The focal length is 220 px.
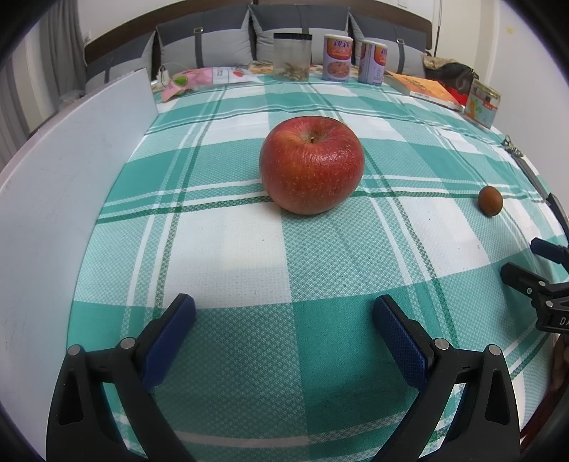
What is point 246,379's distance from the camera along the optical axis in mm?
88

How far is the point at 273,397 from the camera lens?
3.25 inches

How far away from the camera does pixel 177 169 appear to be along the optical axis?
0.19 metres

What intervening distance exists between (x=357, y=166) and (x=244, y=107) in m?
0.25

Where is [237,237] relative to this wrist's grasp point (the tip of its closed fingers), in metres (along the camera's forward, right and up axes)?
(0.009, -0.028, 0.033)

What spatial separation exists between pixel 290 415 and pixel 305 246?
0.10 meters

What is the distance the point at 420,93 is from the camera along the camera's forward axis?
0.37 meters

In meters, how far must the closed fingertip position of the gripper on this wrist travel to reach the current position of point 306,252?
0.03

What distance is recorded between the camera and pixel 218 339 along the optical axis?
0.330 feet

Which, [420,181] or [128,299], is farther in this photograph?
[420,181]

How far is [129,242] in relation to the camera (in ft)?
0.46

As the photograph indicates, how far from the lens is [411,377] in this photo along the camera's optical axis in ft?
0.20

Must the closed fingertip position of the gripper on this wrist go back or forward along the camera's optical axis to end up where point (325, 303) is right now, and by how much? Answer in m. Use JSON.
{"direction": "back", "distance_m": 0.019}

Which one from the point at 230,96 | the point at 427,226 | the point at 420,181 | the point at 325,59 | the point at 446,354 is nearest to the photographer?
the point at 446,354

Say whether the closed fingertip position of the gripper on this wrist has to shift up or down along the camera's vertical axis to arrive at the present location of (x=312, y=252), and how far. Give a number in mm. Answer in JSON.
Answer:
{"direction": "up", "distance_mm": 25}

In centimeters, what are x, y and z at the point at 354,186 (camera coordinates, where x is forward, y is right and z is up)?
(12.7, 4.5, 3.0)

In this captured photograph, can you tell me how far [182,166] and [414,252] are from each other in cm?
21.3

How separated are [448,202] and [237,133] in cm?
23.4

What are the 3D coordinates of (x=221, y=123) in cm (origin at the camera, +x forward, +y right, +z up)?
(25.2, -7.8, 14.5)

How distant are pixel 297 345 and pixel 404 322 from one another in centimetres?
5.2

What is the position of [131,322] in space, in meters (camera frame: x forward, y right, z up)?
(0.102, -0.091, -0.053)

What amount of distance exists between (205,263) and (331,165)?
94 millimetres

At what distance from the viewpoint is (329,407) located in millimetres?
78

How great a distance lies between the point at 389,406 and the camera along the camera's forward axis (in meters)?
0.07

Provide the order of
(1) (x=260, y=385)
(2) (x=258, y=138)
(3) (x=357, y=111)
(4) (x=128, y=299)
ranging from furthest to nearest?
(3) (x=357, y=111), (2) (x=258, y=138), (4) (x=128, y=299), (1) (x=260, y=385)

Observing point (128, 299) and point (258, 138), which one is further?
point (258, 138)

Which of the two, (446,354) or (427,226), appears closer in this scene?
(446,354)
